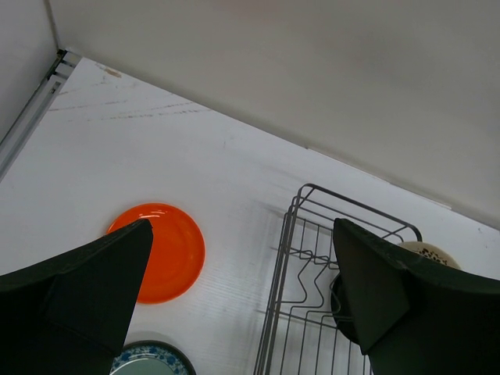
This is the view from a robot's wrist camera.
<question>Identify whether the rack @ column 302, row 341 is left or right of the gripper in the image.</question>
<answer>right</answer>
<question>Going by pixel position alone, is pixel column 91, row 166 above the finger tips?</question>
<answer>Yes</answer>
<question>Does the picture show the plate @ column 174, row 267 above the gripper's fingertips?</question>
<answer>No</answer>
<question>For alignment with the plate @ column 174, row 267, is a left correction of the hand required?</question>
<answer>Yes</answer>
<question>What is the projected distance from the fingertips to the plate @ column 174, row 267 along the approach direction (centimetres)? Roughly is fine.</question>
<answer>13</answer>
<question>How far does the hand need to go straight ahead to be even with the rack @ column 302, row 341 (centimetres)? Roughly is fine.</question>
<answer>4</answer>
